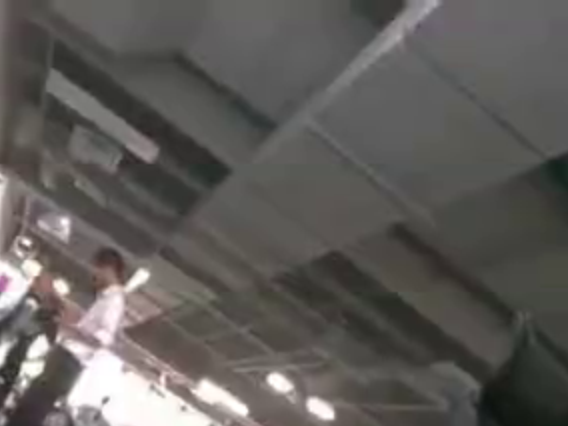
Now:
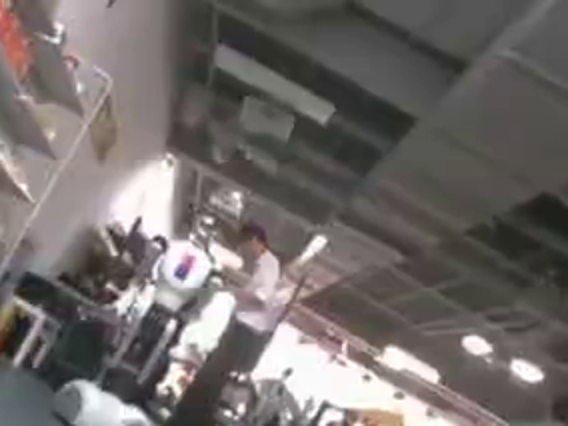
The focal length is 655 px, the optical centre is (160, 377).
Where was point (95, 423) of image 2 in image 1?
out of view
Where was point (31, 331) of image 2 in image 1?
out of view
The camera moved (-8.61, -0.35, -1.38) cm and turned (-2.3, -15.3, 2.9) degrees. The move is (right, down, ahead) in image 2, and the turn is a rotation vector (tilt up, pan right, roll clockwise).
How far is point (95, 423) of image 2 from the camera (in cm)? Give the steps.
Match in image 1: out of view, so can't triangulate
Depth ≈ 400.4 cm
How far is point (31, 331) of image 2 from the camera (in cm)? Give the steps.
Match in image 1: out of view, so can't triangulate
Depth ≈ 541.9 cm
